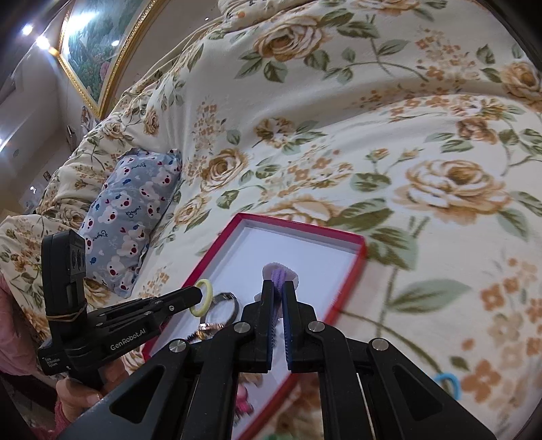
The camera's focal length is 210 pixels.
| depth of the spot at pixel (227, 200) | 48 centimetres. |
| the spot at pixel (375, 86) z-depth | 31 centimetres. |
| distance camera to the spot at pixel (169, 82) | 50 centimetres. |
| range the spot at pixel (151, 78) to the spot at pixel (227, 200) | 86 centimetres. |
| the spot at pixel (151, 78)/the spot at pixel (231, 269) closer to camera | The spot at pixel (231, 269). |
